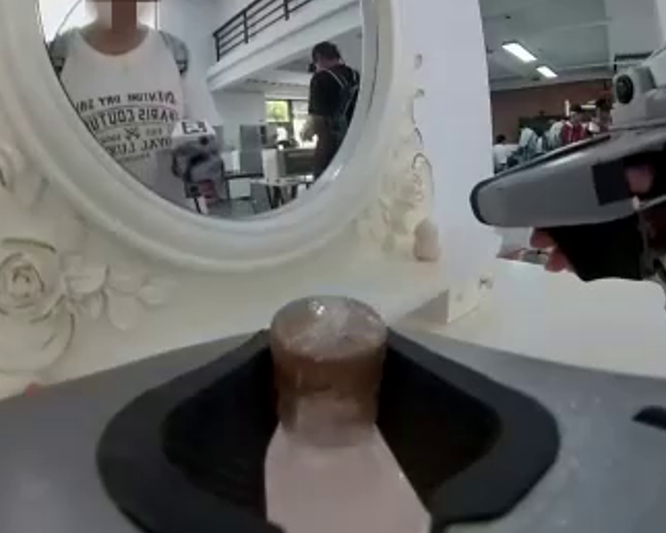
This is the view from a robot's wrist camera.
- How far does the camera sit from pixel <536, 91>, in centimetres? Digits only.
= 501.2
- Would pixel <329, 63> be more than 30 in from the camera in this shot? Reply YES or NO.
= NO.
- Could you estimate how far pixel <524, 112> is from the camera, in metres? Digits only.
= 5.327
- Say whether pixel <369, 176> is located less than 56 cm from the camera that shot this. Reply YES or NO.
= YES.
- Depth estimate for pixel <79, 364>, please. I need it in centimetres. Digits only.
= 23.6
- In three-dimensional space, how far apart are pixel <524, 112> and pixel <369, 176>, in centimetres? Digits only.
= 689.0
